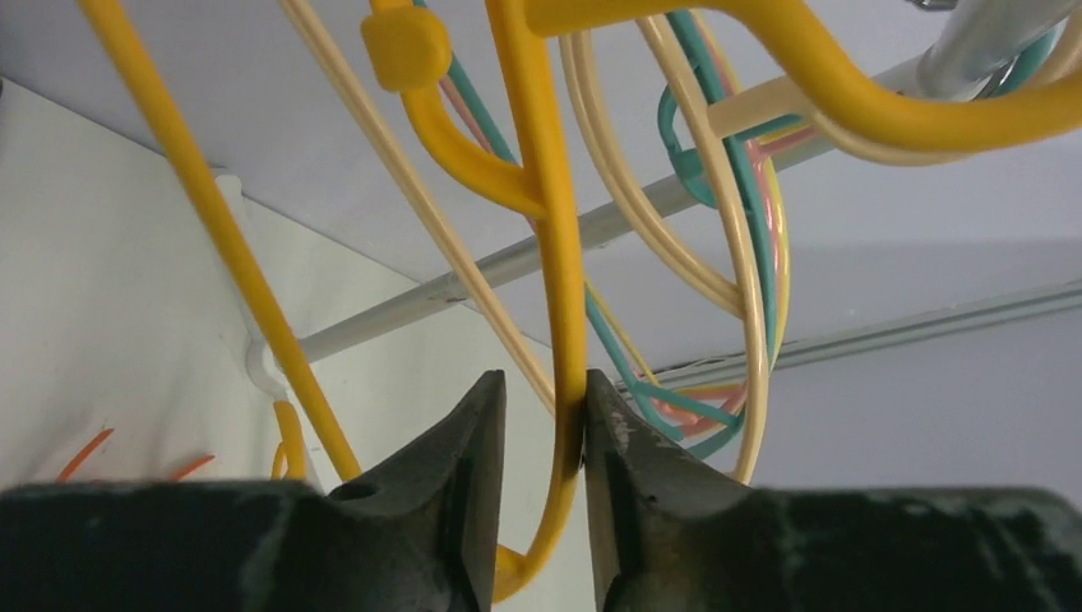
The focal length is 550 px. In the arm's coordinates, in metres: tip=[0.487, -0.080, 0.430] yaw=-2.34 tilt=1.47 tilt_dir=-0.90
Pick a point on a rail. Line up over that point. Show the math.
Rail: pixel (422, 297)
Spot straight below the gripper: (52, 524)
Offset right in the image ≈ 0.107 m
Offset up in the image ≈ 0.145 m
Image right, in the arm's axes = (cos(yaw), sin(yaw)) = (cos(-2.34), sin(-2.34)) = (-0.696, -0.718)
Image up, in the arm's axes = (-sin(yaw), cos(yaw)) = (0.718, -0.696)
Move = offset right × image right + offset up × image up = 0.107 × (-0.696, -0.718) + 0.145 × (0.718, -0.696) = (0.030, -0.178) m
New position = tip + move = (0.487, -0.080) + (0.030, -0.178) = (0.517, -0.258) m
Distance to move = √(0.030² + (-0.178)²) = 0.181 m
Lined up before the move (within 0.02 m)? 0.181 ≥ 0.02, so no
